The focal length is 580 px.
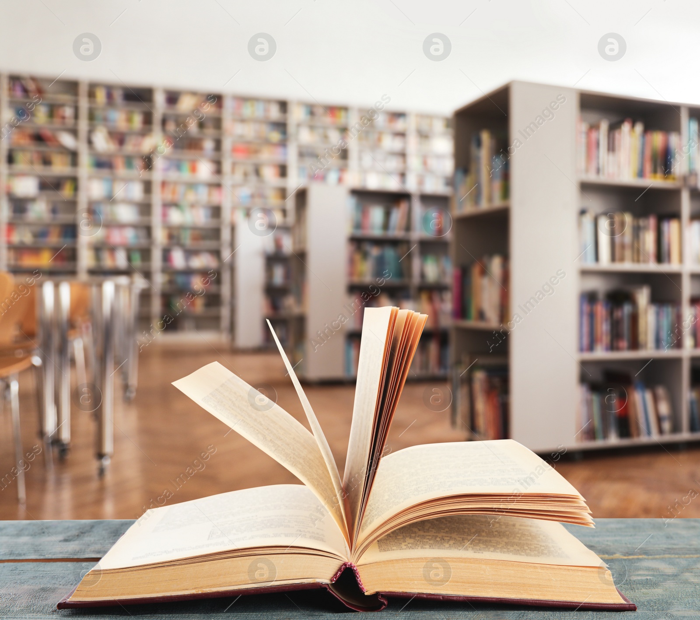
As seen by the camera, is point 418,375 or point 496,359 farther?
point 418,375

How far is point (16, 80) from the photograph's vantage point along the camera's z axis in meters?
6.80

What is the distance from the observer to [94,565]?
44cm

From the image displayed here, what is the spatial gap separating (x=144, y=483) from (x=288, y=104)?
6606mm

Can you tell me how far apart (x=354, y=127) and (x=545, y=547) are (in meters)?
7.85

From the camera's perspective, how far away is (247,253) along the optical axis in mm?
6480

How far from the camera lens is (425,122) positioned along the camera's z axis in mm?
8055

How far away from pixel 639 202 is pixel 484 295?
2.88 feet

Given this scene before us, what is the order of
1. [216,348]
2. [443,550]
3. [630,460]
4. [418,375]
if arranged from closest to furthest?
[443,550] < [630,460] < [418,375] < [216,348]

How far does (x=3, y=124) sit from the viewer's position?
678 cm

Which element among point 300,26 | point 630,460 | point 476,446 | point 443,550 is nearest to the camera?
point 443,550

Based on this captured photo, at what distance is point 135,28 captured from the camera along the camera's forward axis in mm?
5957

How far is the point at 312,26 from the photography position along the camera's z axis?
5789 mm

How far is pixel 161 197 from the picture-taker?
24.1 feet

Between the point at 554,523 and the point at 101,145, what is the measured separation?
7.69m

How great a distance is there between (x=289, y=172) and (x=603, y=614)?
7736 mm

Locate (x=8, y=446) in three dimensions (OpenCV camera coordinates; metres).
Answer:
(-1.39, 0.56, 2.38)

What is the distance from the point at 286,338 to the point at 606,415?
471cm

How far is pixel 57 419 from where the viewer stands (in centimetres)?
233

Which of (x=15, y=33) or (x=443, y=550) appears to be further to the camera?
(x=15, y=33)

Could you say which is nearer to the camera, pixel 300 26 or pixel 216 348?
pixel 300 26

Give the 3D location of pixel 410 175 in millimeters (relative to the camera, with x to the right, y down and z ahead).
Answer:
(826, -1851, 8008)

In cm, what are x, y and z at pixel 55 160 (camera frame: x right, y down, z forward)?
(-356, -180, 705)
